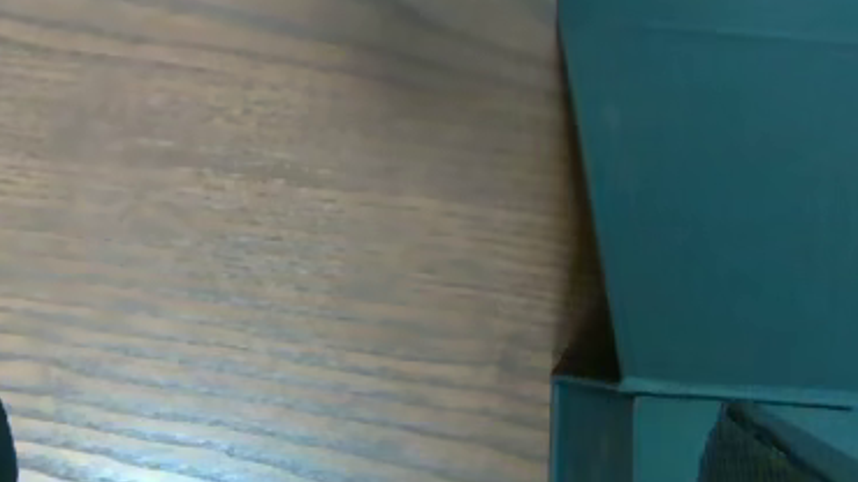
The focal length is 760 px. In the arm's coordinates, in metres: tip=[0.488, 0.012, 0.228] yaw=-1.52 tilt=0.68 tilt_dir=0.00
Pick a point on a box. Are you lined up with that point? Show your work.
Box: pixel (842, 244)
Where the gripper would land, going straight down: (322, 371)
Error right in the picture ≈ 0.200 m
Error up in the picture ≈ 0.050 m
Picture right, in the arm's axes = (cos(yaw), sin(yaw)) = (cos(-1.52), sin(-1.52)) = (0.051, -0.999)
Picture up, in the arm's axes = (-sin(yaw), cos(yaw)) = (0.999, 0.051)
Move = error right × picture right + error up × picture up = 0.200 × (0.051, -0.999) + 0.050 × (0.999, 0.051) = (0.060, -0.197) m
Target = tip + move = (0.488, 0.012) + (0.060, -0.197) = (0.548, -0.185) m
Length of the move = √(0.060² + (-0.197)²) = 0.206 m
Lined up (within 0.02 m)? 0.206 ≥ 0.02, so no
